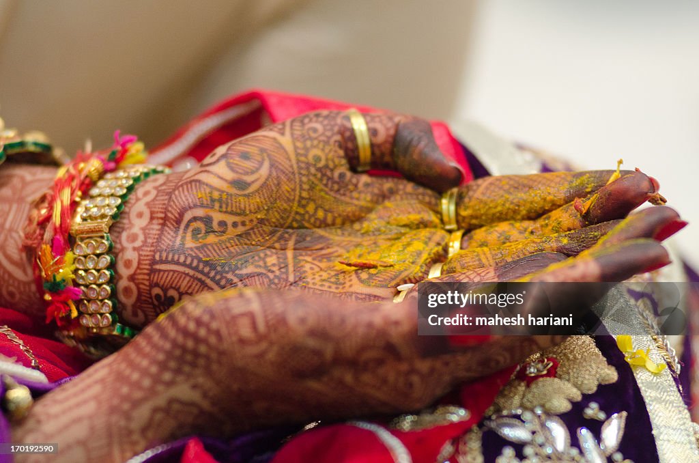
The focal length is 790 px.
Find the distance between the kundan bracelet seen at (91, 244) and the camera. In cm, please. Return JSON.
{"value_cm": 22.8}
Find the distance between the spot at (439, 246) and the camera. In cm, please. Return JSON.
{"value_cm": 23.1}
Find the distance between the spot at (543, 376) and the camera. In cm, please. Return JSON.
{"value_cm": 21.9}
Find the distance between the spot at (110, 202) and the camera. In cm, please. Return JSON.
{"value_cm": 23.4}
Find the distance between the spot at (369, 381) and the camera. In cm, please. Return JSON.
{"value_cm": 19.2}
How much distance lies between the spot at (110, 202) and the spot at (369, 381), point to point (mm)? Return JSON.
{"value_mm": 98}
